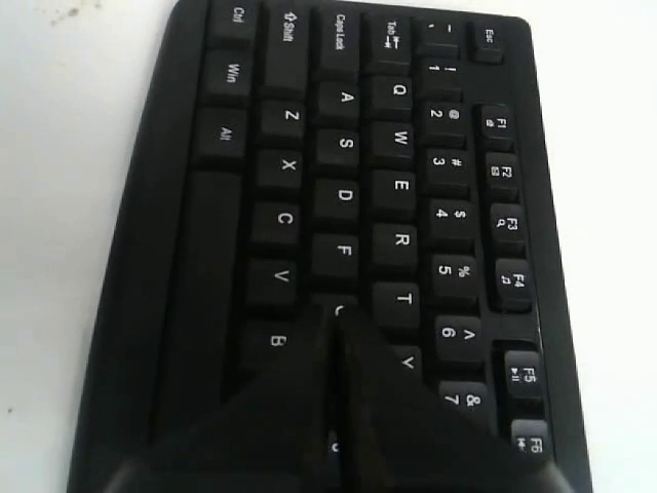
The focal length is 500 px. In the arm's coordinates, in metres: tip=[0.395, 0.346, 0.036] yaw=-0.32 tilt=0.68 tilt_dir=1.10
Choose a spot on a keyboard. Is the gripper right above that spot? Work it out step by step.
Keyboard: at (339, 154)
Going straight down, the gripper lands at: (319, 370)
Gap right in the picture ≈ 0.005 m
Gap up in the picture ≈ 0.070 m
Picture right, in the arm's axes = (cos(yaw), sin(yaw)) = (cos(-0.32), sin(-0.32)) = (0.949, -0.315)
Picture up, in the arm's axes = (-sin(yaw), cos(yaw)) = (0.315, 0.949)
Move = gap right × picture right + gap up × picture up = 0.005 × (0.949, -0.315) + 0.070 × (0.315, 0.949) = (0.027, 0.065) m
Goal = tip + move = (0.395, 0.346) + (0.027, 0.065) = (0.422, 0.411) m
Length of the move = √(0.027² + 0.065²) = 0.070 m
Lined up (within 0.02 m)? 0.070 ≥ 0.02, so no
